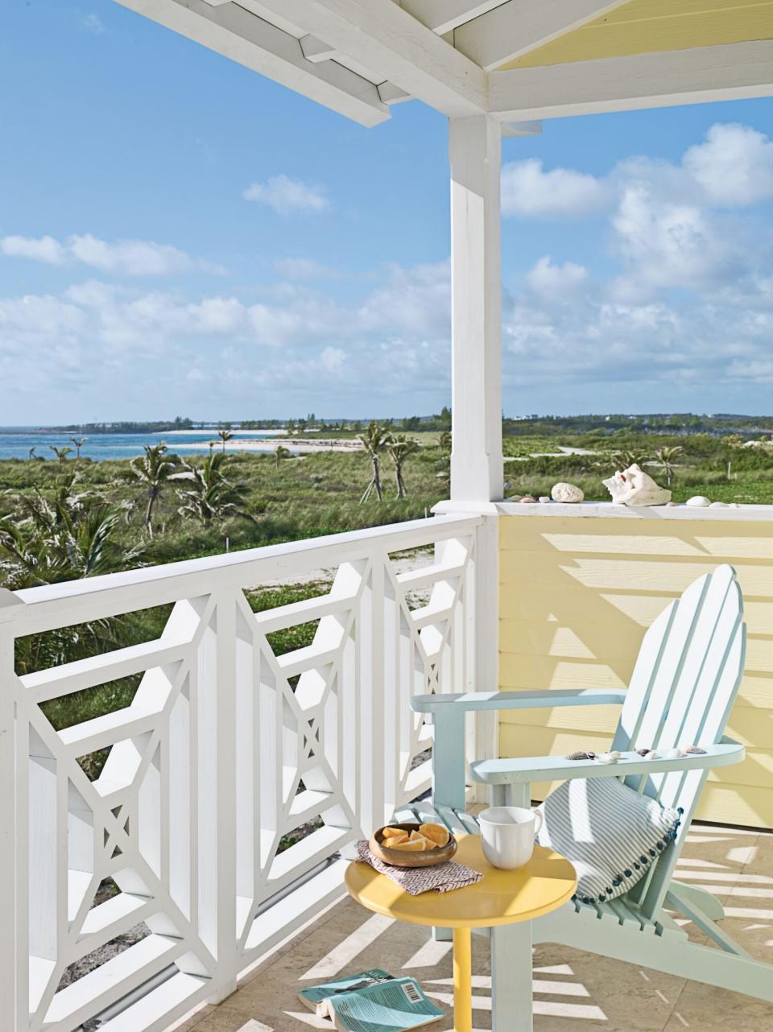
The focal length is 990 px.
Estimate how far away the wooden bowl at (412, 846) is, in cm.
184.9
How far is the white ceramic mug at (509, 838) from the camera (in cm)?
187.3
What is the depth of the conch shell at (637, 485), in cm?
366.4
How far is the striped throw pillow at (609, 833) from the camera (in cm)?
228.7
